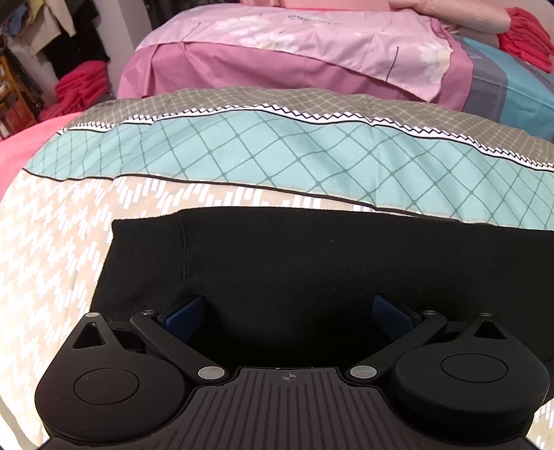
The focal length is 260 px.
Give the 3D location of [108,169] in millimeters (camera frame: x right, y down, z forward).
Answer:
(-177, -65, 206)

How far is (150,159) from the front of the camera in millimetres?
198

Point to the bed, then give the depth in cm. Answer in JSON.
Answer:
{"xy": [69, 225], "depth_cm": 18.3}

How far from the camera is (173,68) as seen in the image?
0.593 meters

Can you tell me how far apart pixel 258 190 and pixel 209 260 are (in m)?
0.062

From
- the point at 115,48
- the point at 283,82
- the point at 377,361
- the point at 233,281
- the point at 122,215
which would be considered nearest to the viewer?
the point at 377,361

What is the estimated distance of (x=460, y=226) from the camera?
15.2 centimetres

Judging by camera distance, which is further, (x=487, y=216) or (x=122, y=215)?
(x=122, y=215)

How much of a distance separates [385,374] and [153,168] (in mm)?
214

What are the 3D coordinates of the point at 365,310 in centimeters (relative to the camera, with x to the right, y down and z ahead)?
(4.3, 4.1, 13.1)

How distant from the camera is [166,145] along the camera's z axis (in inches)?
8.07

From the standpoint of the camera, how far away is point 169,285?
144mm

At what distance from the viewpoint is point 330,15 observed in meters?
0.634

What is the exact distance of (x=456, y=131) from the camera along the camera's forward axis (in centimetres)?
19.6

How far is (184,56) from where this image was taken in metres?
0.565

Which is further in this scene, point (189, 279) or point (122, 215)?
point (122, 215)

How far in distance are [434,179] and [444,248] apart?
6.1 cm

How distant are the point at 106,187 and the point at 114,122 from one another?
0.127 metres
